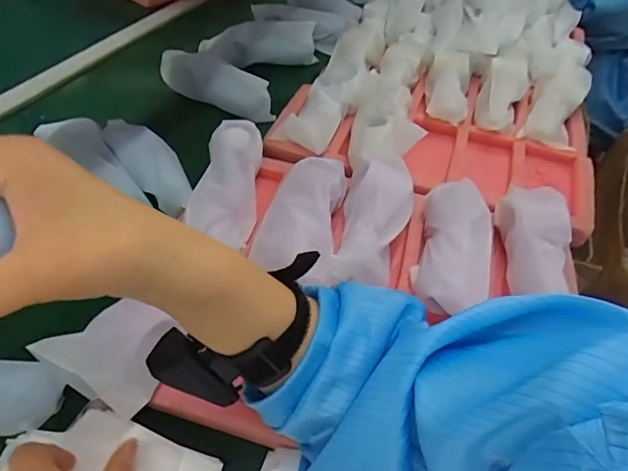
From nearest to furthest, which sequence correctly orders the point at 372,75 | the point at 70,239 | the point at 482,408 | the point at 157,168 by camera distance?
the point at 70,239 → the point at 482,408 → the point at 157,168 → the point at 372,75

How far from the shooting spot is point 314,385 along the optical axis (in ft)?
1.014

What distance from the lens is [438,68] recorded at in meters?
0.754

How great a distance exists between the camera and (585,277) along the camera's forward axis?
785mm

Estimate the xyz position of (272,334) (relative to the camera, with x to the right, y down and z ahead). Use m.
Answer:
(-0.026, 0.061, 0.291)

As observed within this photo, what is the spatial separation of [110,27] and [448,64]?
0.668 metres

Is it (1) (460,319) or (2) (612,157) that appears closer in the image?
(1) (460,319)

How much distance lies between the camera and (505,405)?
0.228m

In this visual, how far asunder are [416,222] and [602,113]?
0.920 meters

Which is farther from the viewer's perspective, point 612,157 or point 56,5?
point 612,157

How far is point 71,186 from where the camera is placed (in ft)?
0.666

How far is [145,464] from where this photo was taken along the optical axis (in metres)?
0.334

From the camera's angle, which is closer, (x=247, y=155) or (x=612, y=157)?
(x=247, y=155)

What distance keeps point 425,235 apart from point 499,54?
1.308 feet

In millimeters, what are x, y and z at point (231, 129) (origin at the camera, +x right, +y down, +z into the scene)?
(-96, -124, 548)

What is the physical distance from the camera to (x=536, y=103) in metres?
0.702

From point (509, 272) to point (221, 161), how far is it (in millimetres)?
330

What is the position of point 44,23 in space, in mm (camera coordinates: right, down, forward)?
(-549, -430, 955)

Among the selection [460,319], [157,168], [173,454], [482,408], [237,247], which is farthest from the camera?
[157,168]

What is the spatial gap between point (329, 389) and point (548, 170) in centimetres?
51.3

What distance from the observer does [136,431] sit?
359 millimetres

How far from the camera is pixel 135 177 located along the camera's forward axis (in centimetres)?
55.9

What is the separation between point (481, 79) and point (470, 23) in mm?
92
